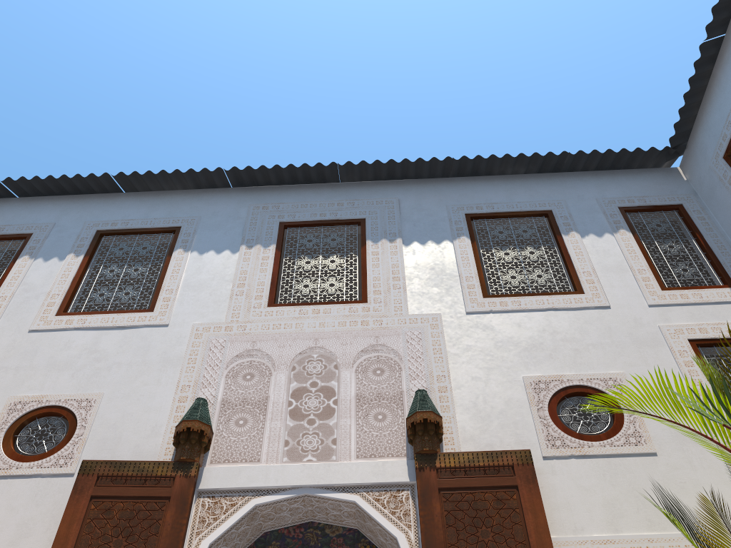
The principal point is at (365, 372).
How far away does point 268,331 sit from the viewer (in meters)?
3.87

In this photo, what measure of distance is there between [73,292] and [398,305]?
221 centimetres

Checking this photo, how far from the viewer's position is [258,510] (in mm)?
3061

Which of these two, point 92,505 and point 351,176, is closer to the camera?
point 92,505

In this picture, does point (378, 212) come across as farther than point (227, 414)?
Yes

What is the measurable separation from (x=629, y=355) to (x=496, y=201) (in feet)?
5.75

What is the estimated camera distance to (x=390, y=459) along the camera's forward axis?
317 centimetres

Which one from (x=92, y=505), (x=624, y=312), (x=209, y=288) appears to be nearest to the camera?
(x=92, y=505)

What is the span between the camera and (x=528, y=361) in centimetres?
361

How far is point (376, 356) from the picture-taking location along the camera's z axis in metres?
3.68

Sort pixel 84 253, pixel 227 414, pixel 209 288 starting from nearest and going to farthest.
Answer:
pixel 227 414, pixel 209 288, pixel 84 253

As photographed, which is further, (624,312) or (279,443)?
(624,312)

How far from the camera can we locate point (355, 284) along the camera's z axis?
581 centimetres

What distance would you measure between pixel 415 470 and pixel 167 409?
1437 millimetres

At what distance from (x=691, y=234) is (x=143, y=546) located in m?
4.16

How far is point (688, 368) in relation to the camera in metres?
3.50

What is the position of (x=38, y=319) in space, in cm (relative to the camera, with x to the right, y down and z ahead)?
(-211, -35, 404)

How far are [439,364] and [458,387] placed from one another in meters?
0.20

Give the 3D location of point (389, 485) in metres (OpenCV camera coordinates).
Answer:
(0.12, 0.55, 3.06)

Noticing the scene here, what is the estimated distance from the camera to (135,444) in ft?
10.9

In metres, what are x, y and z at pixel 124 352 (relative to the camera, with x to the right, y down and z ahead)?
(-1.46, -0.12, 3.80)

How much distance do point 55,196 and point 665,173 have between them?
490 centimetres

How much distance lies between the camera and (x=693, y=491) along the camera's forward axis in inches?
117
